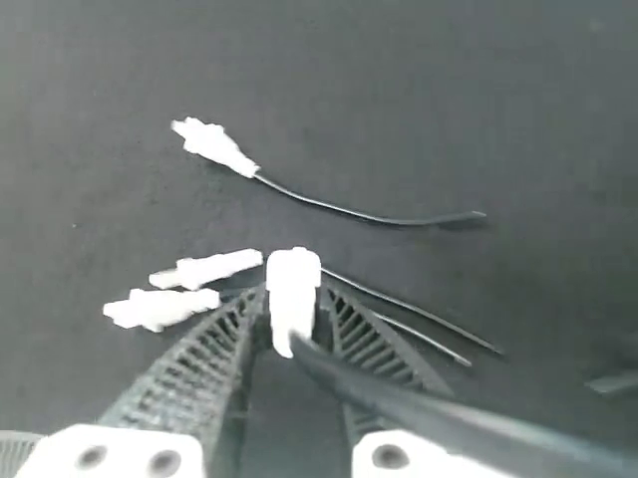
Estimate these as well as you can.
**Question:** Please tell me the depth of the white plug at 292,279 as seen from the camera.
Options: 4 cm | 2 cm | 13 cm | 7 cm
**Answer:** 13 cm

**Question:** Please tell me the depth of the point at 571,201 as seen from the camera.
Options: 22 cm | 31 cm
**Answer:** 22 cm

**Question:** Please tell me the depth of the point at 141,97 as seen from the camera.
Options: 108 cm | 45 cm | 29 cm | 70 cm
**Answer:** 29 cm

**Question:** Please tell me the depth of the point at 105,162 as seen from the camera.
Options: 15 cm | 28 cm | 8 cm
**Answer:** 28 cm

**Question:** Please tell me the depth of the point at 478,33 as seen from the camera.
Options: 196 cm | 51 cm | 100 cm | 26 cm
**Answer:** 26 cm

